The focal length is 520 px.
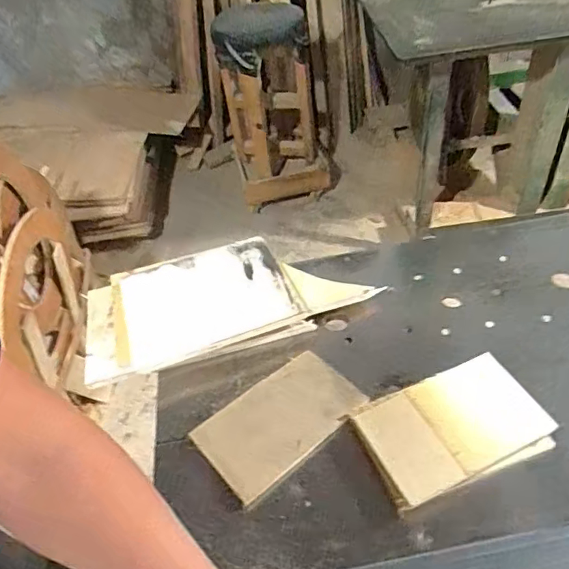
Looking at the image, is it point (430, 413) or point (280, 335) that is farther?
point (280, 335)

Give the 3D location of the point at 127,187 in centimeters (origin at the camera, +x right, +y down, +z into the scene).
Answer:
(-57.6, -35.4, 189.9)

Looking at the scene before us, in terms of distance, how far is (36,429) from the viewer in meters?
0.32

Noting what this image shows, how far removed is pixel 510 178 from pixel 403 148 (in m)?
0.39

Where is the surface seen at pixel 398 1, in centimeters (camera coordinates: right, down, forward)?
(32.9, -81.4, 149.2)

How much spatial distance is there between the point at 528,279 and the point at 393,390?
11.39 inches

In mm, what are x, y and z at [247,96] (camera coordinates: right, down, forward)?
(-137, -700, 1932)

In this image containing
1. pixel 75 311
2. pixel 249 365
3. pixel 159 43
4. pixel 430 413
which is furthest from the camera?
pixel 159 43

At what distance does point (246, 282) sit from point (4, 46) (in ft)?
6.82

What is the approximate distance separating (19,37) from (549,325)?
2347 mm

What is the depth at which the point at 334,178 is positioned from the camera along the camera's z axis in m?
2.00

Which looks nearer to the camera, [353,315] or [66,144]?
[353,315]

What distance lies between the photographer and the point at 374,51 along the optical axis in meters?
1.98

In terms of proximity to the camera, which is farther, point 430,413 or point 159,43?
point 159,43

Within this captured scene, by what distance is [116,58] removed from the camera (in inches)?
89.59

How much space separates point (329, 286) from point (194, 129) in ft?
5.26

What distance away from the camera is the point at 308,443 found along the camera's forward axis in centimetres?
59.9

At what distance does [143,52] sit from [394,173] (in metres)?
1.29

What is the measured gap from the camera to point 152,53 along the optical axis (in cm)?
233.3

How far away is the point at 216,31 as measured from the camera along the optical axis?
5.641 feet

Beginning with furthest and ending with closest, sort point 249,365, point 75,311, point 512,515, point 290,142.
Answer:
point 290,142 → point 75,311 → point 249,365 → point 512,515

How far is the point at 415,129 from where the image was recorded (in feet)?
6.65

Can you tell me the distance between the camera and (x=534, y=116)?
1.50m
